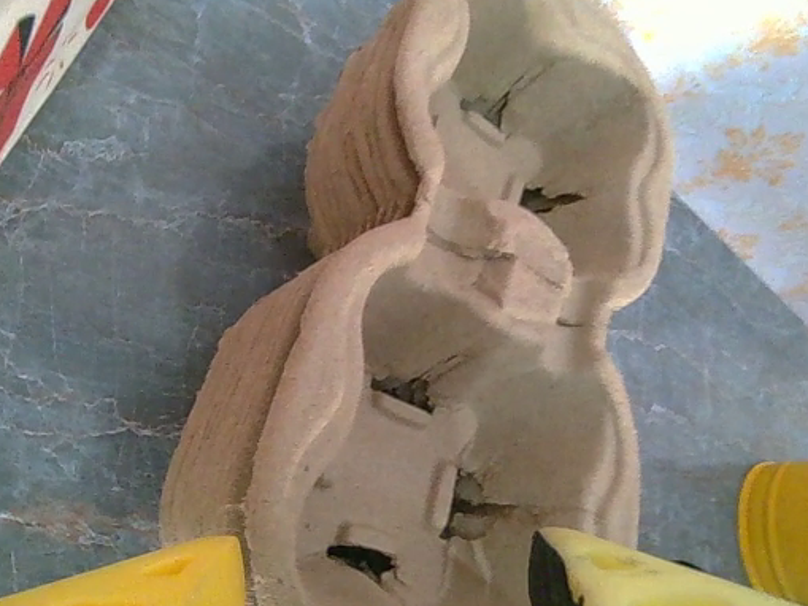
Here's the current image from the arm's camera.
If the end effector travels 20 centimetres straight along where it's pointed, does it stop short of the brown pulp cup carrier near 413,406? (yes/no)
No
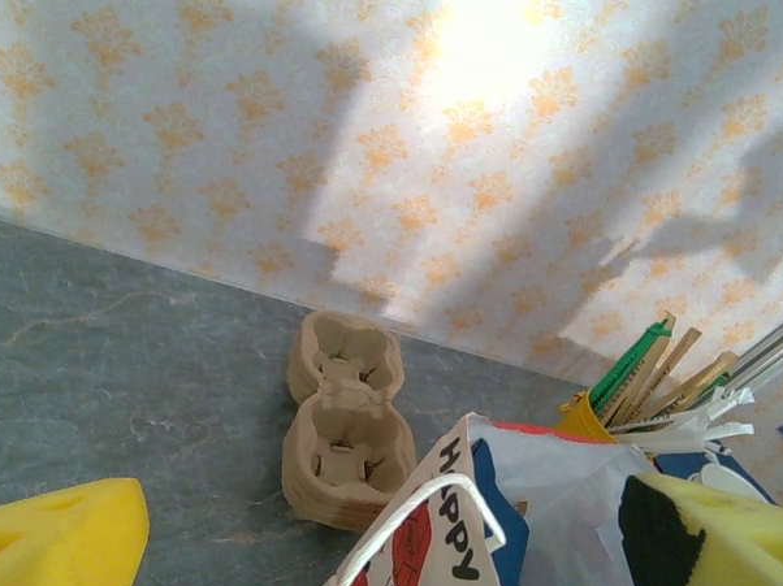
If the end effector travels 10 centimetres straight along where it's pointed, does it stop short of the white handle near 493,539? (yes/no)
No
